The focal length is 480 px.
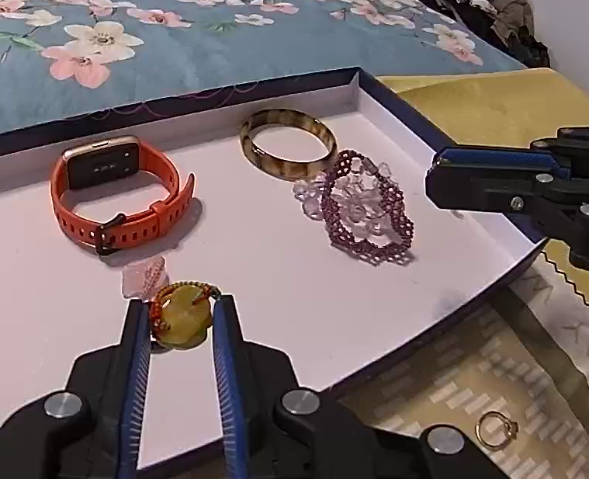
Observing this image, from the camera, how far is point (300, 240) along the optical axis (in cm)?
25.0

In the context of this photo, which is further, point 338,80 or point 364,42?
point 364,42

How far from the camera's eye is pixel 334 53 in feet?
1.984

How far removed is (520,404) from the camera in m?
0.209

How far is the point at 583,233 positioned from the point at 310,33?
59.0 cm

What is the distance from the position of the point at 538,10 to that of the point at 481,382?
175.8 cm

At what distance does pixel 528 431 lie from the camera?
199mm

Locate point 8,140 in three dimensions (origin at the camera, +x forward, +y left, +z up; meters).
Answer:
(0.217, 0.150, 0.051)

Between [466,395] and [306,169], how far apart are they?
0.505 ft

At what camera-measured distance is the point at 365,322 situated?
0.733 ft

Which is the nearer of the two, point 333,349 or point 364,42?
point 333,349

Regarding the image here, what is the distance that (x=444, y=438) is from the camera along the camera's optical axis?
7.7 cm

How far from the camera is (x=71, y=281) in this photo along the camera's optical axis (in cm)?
19.9

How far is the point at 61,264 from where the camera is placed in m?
0.203

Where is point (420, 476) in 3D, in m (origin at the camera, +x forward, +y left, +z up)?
(0.074, -0.024, -0.040)

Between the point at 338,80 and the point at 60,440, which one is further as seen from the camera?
the point at 338,80

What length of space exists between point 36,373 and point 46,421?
116 mm
